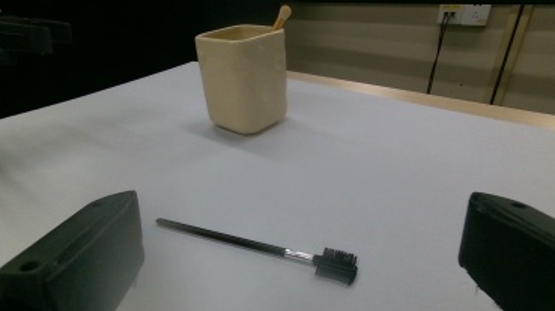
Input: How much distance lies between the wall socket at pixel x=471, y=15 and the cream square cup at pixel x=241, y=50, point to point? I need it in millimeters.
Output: Around 1236 millimeters, point to point.
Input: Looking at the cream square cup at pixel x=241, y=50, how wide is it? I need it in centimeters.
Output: Looks like 9.9 centimeters.
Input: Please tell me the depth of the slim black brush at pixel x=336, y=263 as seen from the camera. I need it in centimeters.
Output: Close to 21.6 centimeters.
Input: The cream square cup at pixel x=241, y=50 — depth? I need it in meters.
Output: It's 0.332 meters away.
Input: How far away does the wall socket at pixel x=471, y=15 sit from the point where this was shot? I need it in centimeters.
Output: Roughly 118.0 centimeters.
